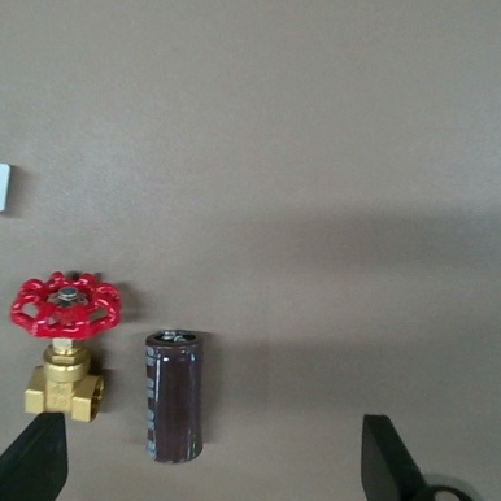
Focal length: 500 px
Guess the length of the brown cylindrical capacitor. [cm] A rough figure will do. Just the number.
7
Does the width of the brown cylindrical capacitor exceed 5 centimeters? Answer yes or no.
no
